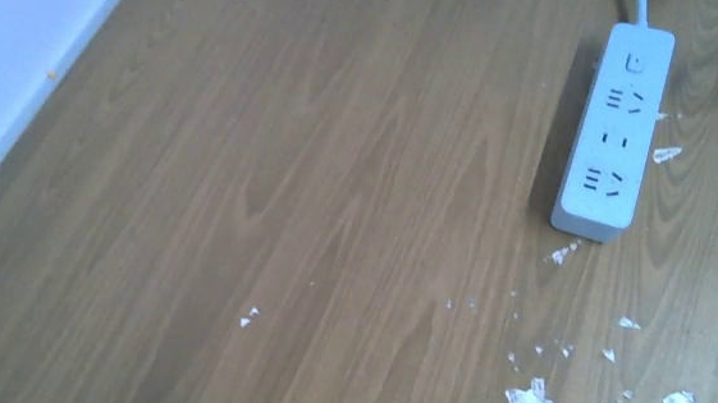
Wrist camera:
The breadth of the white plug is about 1.7 inches.
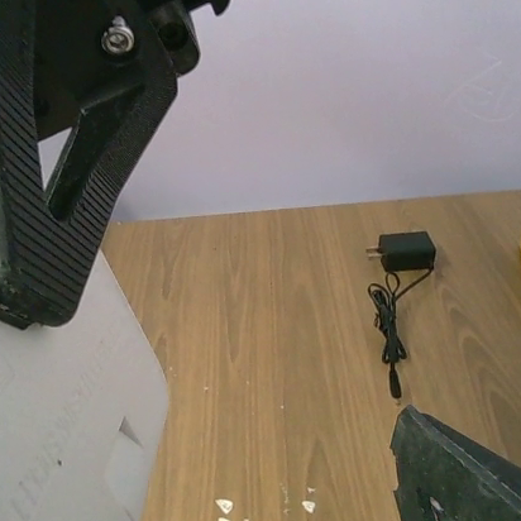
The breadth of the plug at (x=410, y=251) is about 1.6 inches.
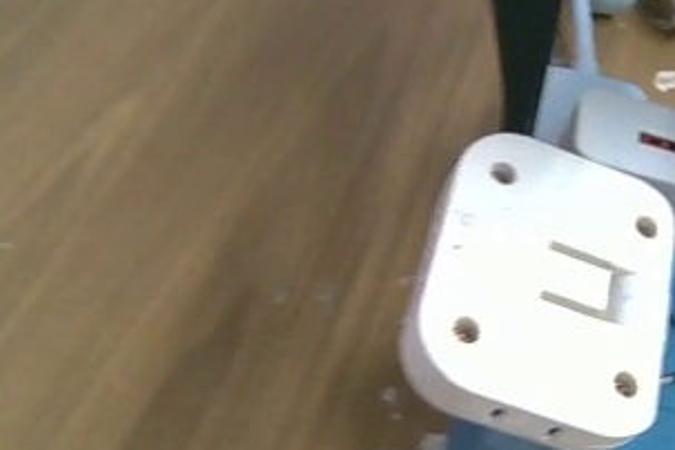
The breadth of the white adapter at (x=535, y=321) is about 2.2 inches.
